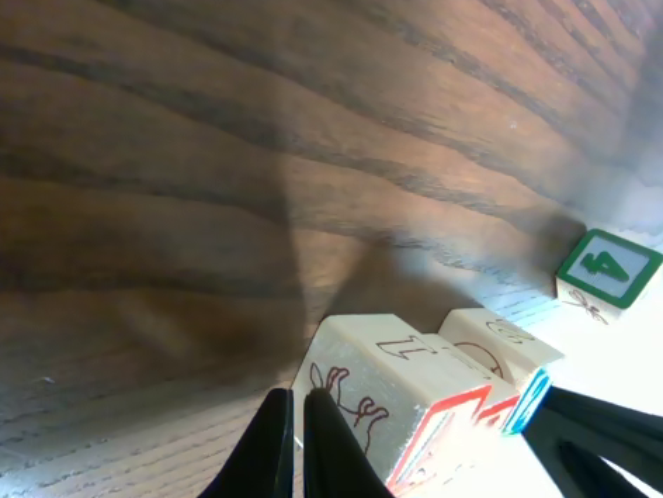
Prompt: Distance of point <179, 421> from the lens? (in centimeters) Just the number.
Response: 8.6

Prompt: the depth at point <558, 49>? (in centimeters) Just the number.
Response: 12.3

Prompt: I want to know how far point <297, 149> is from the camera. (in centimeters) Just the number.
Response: 7.6

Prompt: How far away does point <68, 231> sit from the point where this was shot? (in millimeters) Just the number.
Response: 55

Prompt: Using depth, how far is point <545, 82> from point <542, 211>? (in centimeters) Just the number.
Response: 5.6

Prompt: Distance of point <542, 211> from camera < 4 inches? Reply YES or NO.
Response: NO

